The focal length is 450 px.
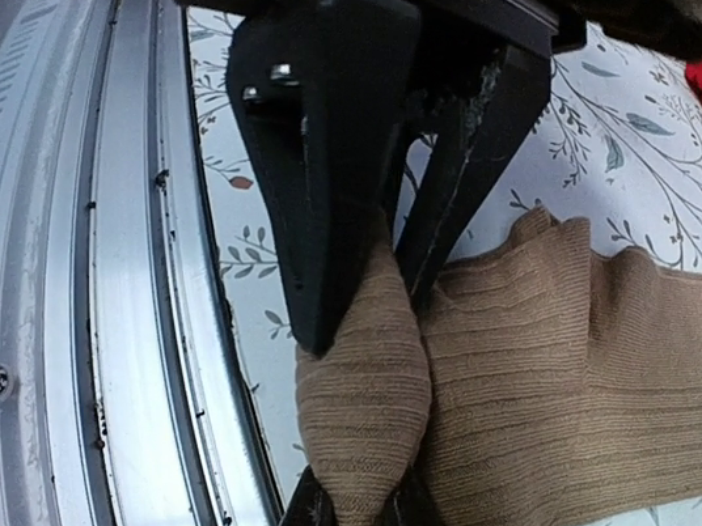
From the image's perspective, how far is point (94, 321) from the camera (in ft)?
0.401

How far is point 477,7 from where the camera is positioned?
7.6cm

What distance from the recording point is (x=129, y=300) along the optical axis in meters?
0.127

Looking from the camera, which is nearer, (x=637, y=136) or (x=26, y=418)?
(x=26, y=418)

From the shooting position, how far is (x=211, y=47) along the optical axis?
0.648ft

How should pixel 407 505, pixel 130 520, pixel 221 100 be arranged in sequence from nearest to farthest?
pixel 407 505 < pixel 130 520 < pixel 221 100

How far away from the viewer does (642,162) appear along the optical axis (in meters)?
0.172

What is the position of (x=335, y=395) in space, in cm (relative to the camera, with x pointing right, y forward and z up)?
(-0.3, 8.5, -2.6)

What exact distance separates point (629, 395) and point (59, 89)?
0.267 metres

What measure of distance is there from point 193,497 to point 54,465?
0.141 ft

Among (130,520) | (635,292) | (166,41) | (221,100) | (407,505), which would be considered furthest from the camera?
(166,41)

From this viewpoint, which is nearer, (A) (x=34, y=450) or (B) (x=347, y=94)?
(B) (x=347, y=94)

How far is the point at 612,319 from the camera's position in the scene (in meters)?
0.120

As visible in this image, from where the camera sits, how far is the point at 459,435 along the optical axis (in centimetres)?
9.6

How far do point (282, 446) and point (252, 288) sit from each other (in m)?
0.048

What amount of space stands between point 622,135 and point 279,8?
0.179 metres

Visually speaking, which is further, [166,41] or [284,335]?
[166,41]

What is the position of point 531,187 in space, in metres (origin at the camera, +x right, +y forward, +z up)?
(0.068, 0.158, 0.028)

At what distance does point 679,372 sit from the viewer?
0.372ft

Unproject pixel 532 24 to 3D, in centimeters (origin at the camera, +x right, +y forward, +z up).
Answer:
(4.1, 8.6, 5.4)

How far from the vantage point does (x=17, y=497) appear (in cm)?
9.0

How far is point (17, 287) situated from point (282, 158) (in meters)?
0.104
